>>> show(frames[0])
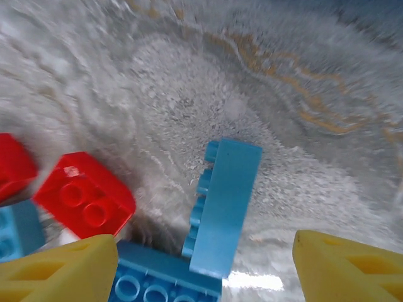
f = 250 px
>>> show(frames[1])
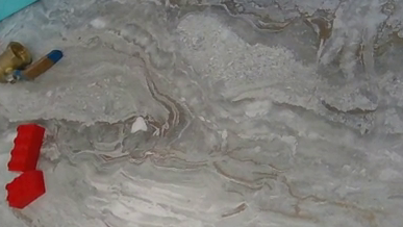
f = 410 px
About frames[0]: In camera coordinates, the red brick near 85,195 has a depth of 13 centimetres.
